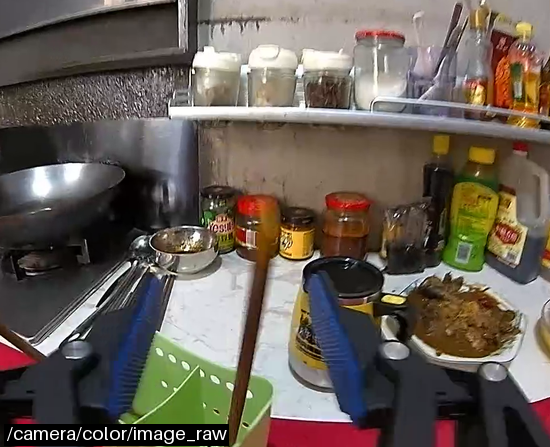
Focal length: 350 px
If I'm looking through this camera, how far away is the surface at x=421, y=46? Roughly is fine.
It's 487 millimeters away.
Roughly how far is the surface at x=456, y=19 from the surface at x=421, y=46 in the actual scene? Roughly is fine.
I get 78 millimeters.
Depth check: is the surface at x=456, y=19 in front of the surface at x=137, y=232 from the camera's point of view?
yes
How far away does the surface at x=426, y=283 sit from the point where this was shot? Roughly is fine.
513 millimeters, roughly.
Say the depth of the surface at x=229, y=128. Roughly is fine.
Somewhere near 666 millimeters.
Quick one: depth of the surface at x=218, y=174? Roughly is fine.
Roughly 703 millimeters.
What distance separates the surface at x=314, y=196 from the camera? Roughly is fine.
I'd estimate 696 millimeters.
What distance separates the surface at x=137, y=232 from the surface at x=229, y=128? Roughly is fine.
roughly 303 millimeters
